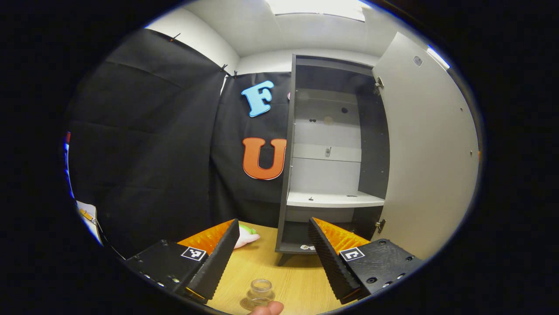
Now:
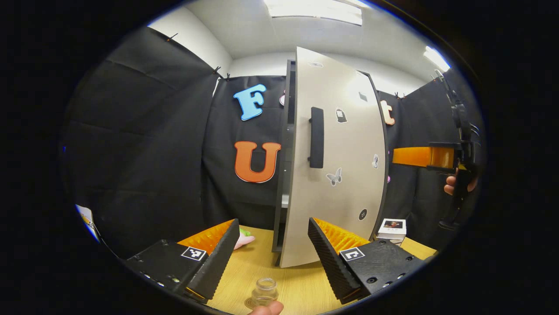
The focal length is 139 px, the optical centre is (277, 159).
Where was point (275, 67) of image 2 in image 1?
[282, 63]
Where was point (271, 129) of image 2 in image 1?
[279, 125]
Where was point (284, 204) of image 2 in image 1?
[289, 202]
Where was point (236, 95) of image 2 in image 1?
[243, 92]
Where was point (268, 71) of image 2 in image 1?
[275, 67]
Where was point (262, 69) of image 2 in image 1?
[269, 66]
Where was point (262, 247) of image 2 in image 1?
[266, 246]
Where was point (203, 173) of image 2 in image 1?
[211, 170]
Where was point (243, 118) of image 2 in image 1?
[251, 114]
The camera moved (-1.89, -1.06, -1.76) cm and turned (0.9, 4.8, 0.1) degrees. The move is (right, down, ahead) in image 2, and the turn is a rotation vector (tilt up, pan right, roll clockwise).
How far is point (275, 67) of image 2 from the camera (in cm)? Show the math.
In image 1: (282, 63)
Lens distortion: too large to triangulate
Depth ≈ 122.3 cm
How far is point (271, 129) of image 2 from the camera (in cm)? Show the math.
In image 1: (279, 125)
Lens distortion: small
With the camera's turn undone = (279, 125) rotated by (-0.9, -4.8, -0.1) degrees = (267, 127)
Shift in x = 267 − 271 = -4 px, too small to triangulate
Depth ≈ 86.8 cm
